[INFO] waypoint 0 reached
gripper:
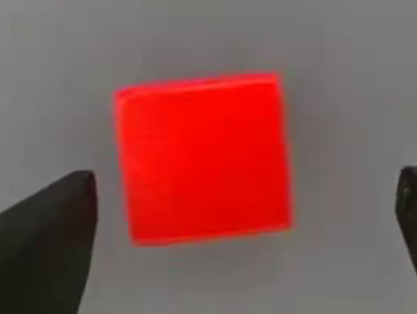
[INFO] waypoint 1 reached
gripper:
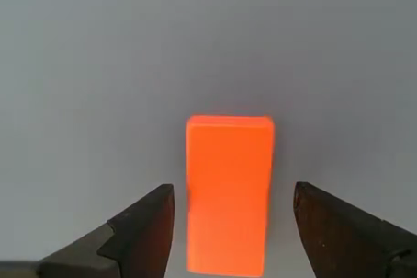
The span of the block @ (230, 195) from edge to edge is 30 millimeters.
